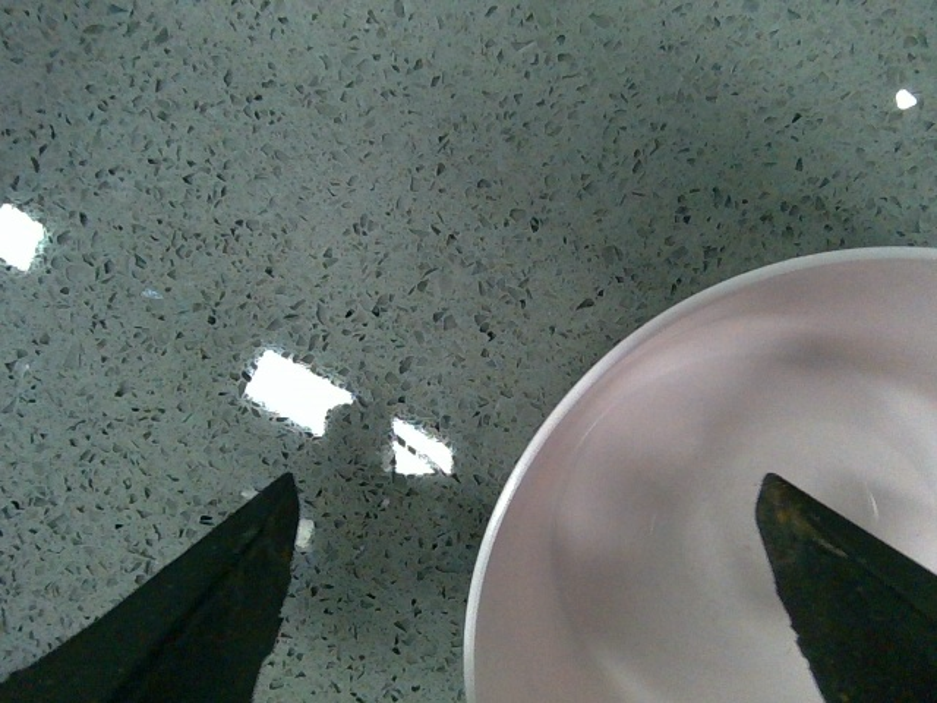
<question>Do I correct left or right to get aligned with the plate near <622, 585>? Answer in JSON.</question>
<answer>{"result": "right"}</answer>
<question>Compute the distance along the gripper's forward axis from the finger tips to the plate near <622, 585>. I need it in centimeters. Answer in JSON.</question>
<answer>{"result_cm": 0.8}</answer>
